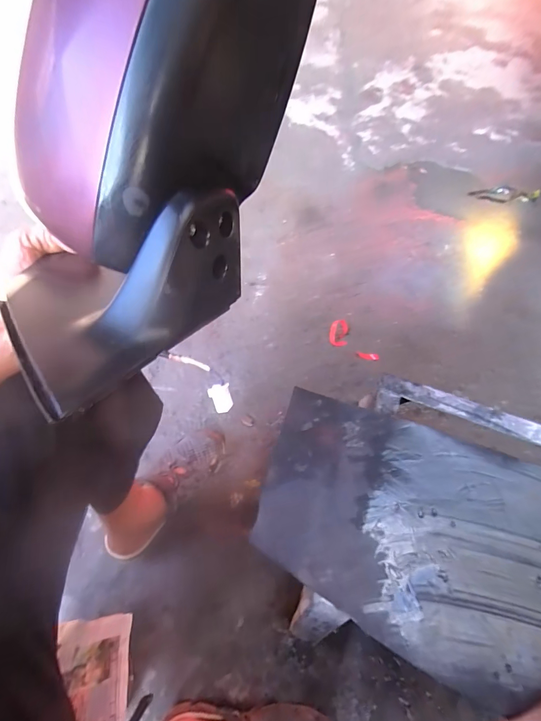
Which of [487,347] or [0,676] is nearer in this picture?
[0,676]

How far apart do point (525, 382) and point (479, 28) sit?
58.42 inches

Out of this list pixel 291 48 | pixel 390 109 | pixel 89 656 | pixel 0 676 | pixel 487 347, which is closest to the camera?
pixel 291 48

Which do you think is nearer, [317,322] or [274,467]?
[274,467]

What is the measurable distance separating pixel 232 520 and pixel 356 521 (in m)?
0.37

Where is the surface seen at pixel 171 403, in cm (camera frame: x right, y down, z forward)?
(-22.5, 9.8, 79.8)

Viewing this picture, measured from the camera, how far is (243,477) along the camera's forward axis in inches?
28.35

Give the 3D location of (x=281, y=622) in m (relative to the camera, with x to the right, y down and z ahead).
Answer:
(0.019, 0.451, 0.597)

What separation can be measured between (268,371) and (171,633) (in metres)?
0.53

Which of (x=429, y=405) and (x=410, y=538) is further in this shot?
(x=429, y=405)

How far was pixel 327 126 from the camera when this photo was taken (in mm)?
1241

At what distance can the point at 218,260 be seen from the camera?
0.735 feet

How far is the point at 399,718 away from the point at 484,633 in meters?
0.37

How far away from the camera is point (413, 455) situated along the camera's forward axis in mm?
385

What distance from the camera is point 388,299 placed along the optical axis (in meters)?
0.91

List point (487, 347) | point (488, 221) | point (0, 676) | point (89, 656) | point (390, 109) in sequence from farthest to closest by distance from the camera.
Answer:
1. point (390, 109)
2. point (488, 221)
3. point (487, 347)
4. point (89, 656)
5. point (0, 676)

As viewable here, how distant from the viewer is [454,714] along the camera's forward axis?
1.740 feet

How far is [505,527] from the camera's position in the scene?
1.162 ft

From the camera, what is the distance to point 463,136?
1.18 meters

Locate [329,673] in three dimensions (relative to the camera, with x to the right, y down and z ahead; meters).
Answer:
(0.096, 0.509, 0.564)

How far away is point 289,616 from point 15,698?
1.354 feet

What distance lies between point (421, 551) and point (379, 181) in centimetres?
112.0

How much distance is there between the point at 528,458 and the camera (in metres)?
0.38
